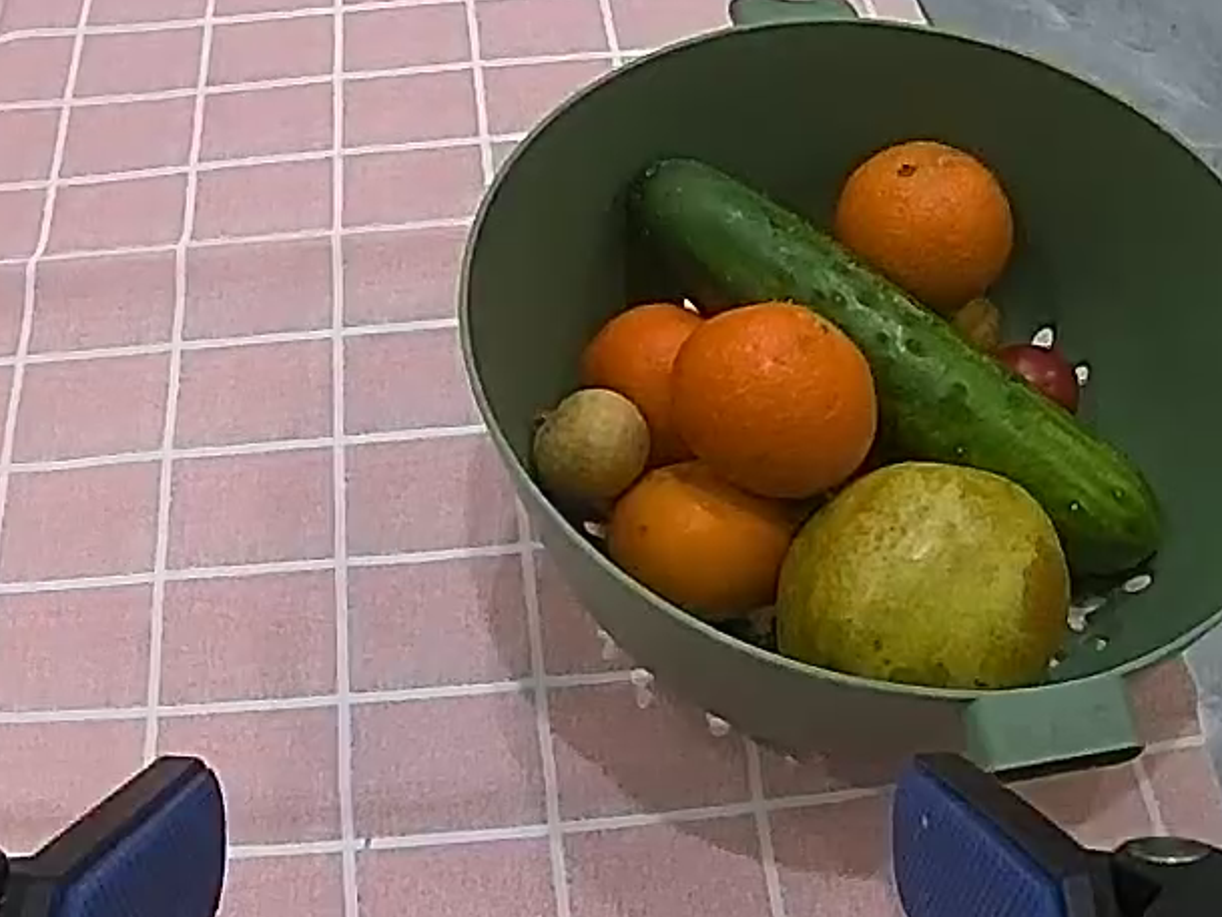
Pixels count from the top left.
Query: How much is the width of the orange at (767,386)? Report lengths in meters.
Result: approximately 0.048 meters
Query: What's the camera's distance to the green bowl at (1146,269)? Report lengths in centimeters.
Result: approximately 39.6 centimeters
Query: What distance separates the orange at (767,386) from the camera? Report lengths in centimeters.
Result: approximately 34.8 centimeters
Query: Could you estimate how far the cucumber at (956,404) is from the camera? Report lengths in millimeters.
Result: approximately 371 millimeters
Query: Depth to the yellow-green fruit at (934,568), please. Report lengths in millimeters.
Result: approximately 323 millimeters
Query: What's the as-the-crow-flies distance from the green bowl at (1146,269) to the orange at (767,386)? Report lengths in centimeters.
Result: approximately 12.9 centimeters
